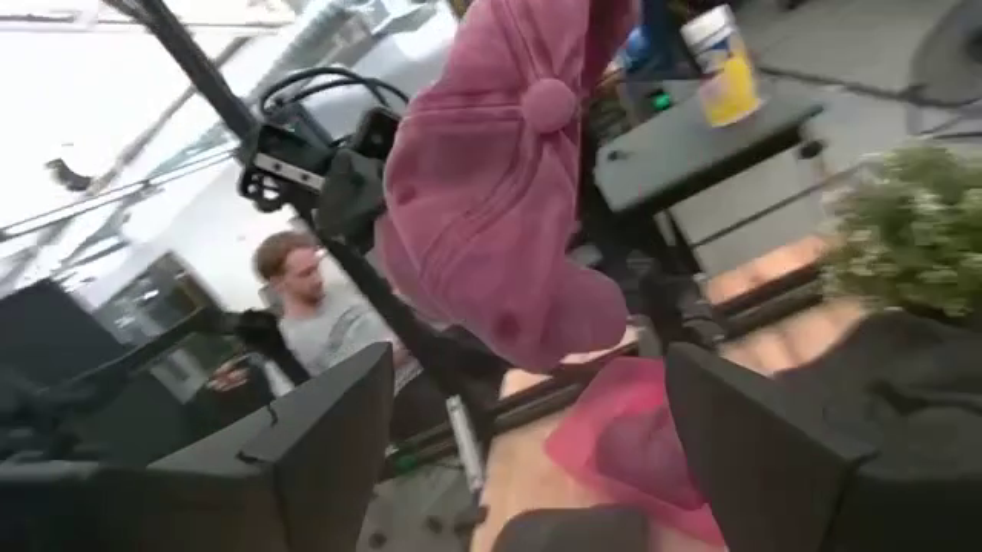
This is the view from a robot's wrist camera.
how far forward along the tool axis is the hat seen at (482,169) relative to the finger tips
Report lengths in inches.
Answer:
~3.5 inches
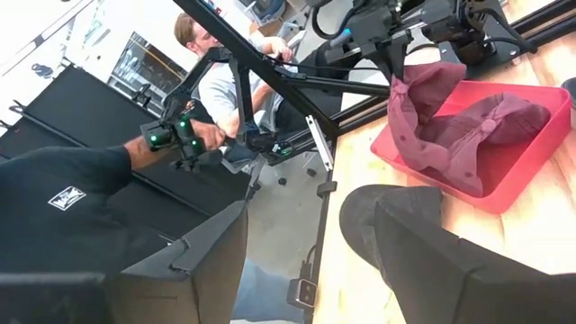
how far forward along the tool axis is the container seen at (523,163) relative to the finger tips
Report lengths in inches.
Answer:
~10.2 inches
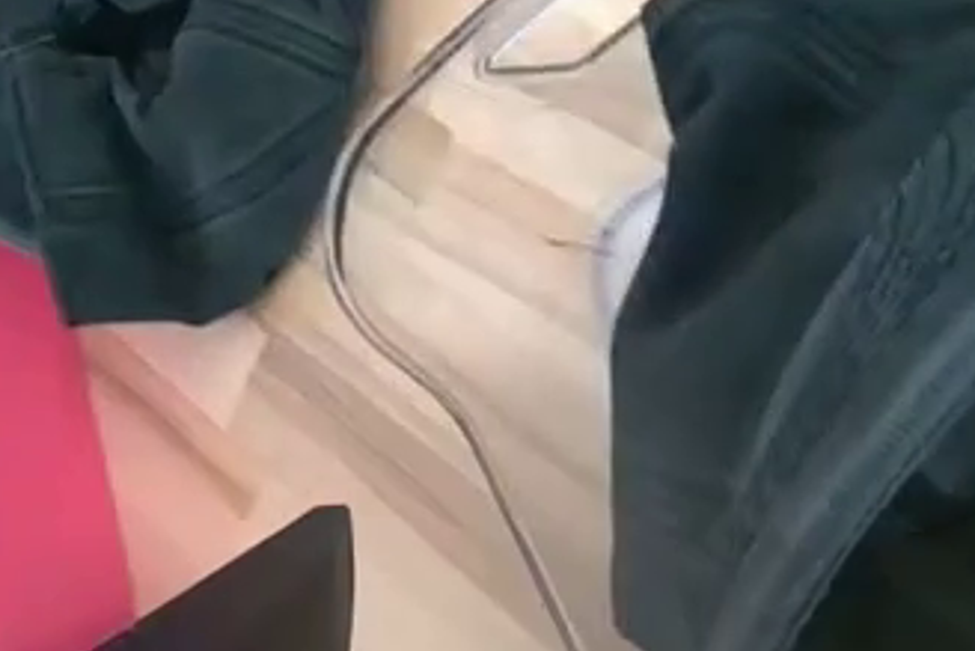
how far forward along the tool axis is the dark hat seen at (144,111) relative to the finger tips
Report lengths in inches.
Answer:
~9.3 inches
